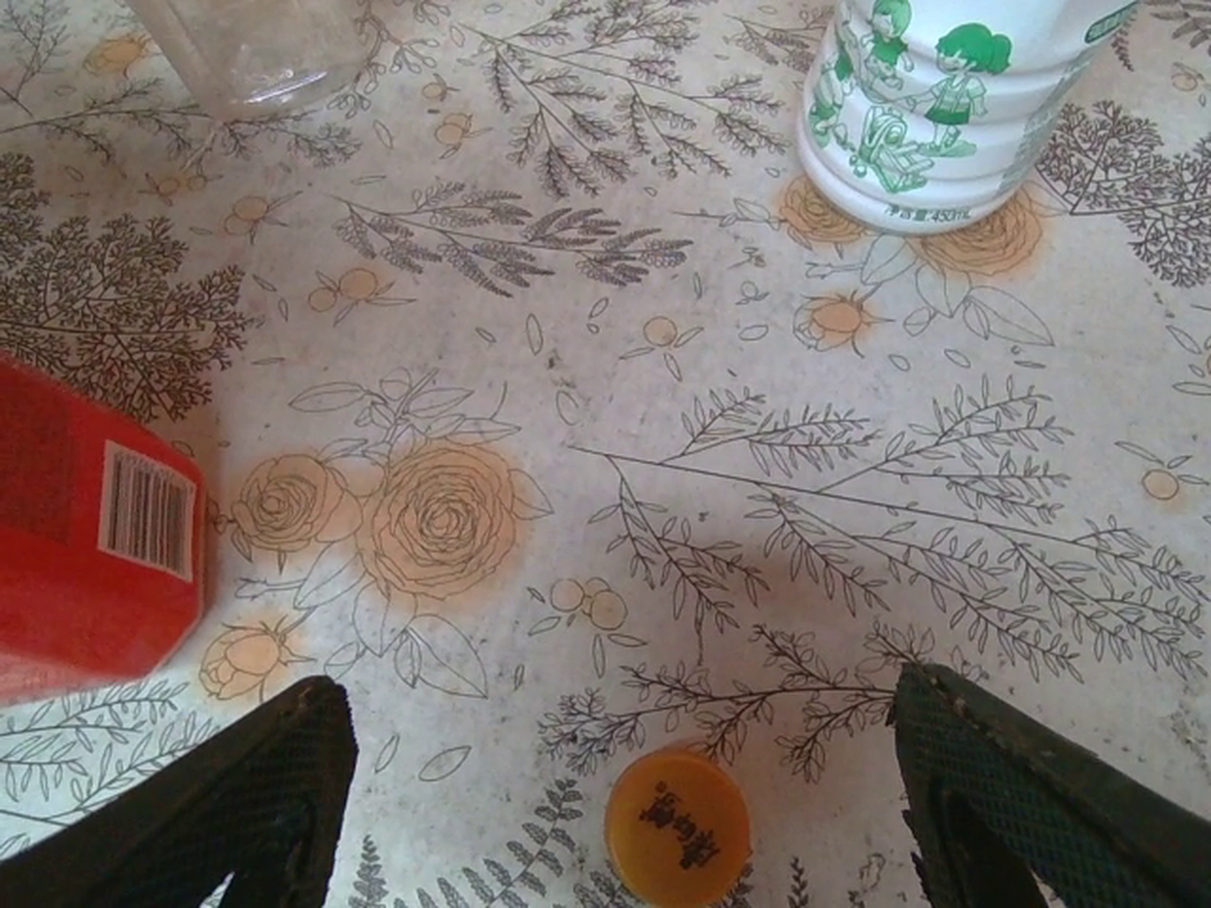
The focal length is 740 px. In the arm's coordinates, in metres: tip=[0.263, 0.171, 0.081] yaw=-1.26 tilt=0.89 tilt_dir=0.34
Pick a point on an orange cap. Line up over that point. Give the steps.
Orange cap: at (674, 814)
Where the gripper would land: (635, 741)
Gap right in the picture ≈ 0.008 m
Gap up in the picture ≈ -0.015 m
Picture right, in the arm's axes = (cos(yaw), sin(yaw)) = (cos(-1.26), sin(-1.26)) = (0.306, -0.952)
Picture up, in the arm's axes = (-sin(yaw), cos(yaw)) = (0.952, 0.306)
Move = gap right × picture right + gap up × picture up = 0.008 × (0.306, -0.952) + (-0.015) × (0.952, 0.306) = (-0.012, -0.012) m
New position = tip + move = (0.263, 0.171) + (-0.012, -0.012) = (0.251, 0.159) m
Length of the move = √((-0.012)² + (-0.012)²) = 0.017 m
Lined up before moving (within 0.02 m)? 0.017 < 0.02, so yes
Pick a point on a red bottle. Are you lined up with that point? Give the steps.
Red bottle: at (103, 506)
Where the gripper would land: (635, 741)
Gap right in the picture ≈ -0.102 m
Gap up in the picture ≈ 0.042 m
Picture right, in the arm's axes = (cos(yaw), sin(yaw)) = (cos(-1.26), sin(-1.26)) = (0.306, -0.952)
Picture up, in the arm's axes = (-sin(yaw), cos(yaw)) = (0.952, 0.306)
Move = gap right × picture right + gap up × picture up = -0.102 × (0.306, -0.952) + 0.042 × (0.952, 0.306) = (0.009, 0.110) m
New position = tip + move = (0.263, 0.171) + (0.009, 0.110) = (0.272, 0.281) m
Length of the move = √(0.009² + 0.110²) = 0.110 m
Lined up (within 0.02 m)? 0.110 ≥ 0.02, so no
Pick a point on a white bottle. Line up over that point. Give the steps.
White bottle: at (935, 95)
Where the gripper would land: (635, 741)
Gap right in the picture ≈ 0.073 m
Gap up in the picture ≈ 0.132 m
Picture right, in the arm's axes = (cos(yaw), sin(yaw)) = (cos(-1.26), sin(-1.26)) = (0.306, -0.952)
Picture up, in the arm's axes = (-sin(yaw), cos(yaw)) = (0.952, 0.306)
Move = gap right × picture right + gap up × picture up = 0.073 × (0.306, -0.952) + 0.132 × (0.952, 0.306) = (0.148, -0.029) m
New position = tip + move = (0.263, 0.171) + (0.148, -0.029) = (0.411, 0.142) m
Length of the move = √(0.148² + (-0.029)²) = 0.151 m
Lined up before moving (within 0.02 m)? 0.151 ≥ 0.02, so no
